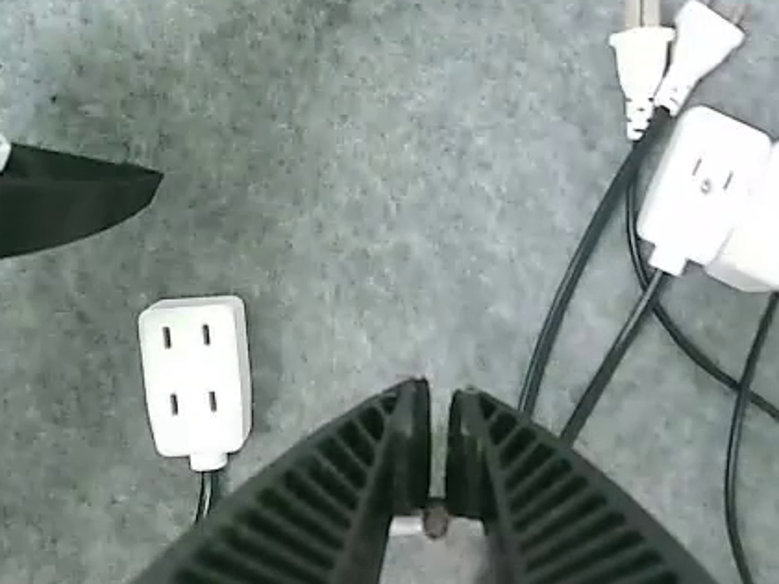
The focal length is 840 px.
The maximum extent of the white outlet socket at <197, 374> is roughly 0.060 metres.
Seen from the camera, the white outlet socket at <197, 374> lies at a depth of 0.280 metres.
